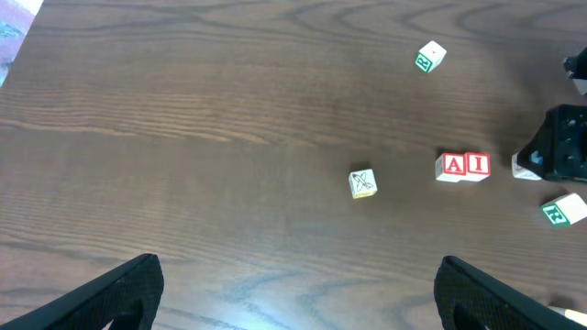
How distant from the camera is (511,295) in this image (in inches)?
2.65

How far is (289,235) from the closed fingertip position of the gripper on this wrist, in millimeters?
324

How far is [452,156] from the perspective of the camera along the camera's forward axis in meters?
0.40

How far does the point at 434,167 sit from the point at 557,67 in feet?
0.86

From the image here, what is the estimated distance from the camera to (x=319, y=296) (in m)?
0.38

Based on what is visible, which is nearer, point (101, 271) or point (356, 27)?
point (101, 271)

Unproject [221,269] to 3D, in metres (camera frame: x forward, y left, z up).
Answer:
(0.405, 0.101, -0.142)

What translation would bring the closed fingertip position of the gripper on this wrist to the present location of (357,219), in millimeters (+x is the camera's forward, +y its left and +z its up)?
(316, -86, -41)

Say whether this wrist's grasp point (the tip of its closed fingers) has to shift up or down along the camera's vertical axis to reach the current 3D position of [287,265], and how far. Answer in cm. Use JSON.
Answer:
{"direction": "down", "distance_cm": 10.1}

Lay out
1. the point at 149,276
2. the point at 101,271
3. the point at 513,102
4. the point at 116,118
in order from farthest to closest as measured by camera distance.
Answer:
the point at 116,118, the point at 513,102, the point at 101,271, the point at 149,276

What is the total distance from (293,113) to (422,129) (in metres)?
0.20

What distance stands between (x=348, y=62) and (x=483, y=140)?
23.9cm

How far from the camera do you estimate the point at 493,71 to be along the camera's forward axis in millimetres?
468

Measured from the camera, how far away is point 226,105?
1.603ft

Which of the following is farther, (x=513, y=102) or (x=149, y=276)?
(x=513, y=102)

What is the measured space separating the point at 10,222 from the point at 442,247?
63.6 cm

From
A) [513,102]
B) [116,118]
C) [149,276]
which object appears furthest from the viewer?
[116,118]

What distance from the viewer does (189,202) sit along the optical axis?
0.44m

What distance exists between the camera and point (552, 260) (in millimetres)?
374

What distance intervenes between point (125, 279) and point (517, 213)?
470 millimetres

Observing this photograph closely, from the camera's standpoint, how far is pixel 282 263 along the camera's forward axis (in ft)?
1.32

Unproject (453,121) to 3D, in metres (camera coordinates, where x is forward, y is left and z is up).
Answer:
(0.446, -0.237, 0.066)

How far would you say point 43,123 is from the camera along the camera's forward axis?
509 mm

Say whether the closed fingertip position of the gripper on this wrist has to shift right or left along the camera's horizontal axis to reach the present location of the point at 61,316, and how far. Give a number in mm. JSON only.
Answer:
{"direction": "left", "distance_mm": 45}

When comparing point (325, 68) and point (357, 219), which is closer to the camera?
point (357, 219)

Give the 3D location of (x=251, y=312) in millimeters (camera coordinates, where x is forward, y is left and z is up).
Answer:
(385, 57, -191)

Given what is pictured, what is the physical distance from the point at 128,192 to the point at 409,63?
0.49m
